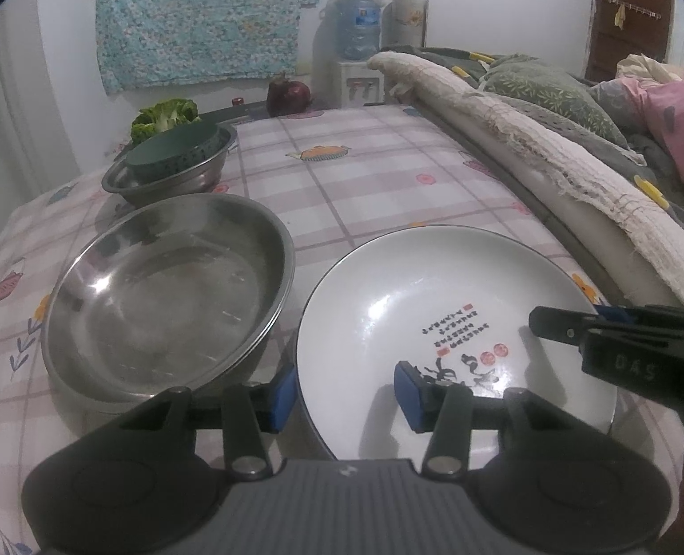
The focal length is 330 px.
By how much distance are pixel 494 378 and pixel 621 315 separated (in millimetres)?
82

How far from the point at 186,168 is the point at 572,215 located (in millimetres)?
406

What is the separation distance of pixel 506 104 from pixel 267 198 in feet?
1.33

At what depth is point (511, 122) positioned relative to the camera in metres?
0.38

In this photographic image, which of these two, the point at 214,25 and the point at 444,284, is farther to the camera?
the point at 214,25

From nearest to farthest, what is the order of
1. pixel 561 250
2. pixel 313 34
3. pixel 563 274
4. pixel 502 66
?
pixel 563 274 → pixel 561 250 → pixel 502 66 → pixel 313 34

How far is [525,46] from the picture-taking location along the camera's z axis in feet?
5.84

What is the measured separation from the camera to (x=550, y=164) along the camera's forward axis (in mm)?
321

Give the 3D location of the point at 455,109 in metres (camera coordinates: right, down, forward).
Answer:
(0.186, -0.281, 0.477)

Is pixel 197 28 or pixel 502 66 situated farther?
pixel 197 28

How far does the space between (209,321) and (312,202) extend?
0.512 ft

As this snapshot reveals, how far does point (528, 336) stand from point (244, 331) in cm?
18.4

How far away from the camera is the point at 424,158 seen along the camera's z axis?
15.17 inches

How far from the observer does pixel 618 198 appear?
24.3 cm

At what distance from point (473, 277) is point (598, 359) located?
0.11m

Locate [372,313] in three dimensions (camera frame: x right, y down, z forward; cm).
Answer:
(1.8, 2.1, 19.5)

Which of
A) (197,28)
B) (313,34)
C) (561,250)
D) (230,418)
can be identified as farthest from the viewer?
(313,34)

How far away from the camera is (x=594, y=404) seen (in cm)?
13.6

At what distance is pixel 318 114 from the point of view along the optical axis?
52.0 centimetres

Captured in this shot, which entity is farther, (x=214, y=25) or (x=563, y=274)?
(x=214, y=25)

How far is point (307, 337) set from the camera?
0.16m

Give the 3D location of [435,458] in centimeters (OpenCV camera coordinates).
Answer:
(2.0, 3.8, 6.1)

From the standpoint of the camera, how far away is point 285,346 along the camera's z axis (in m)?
0.20
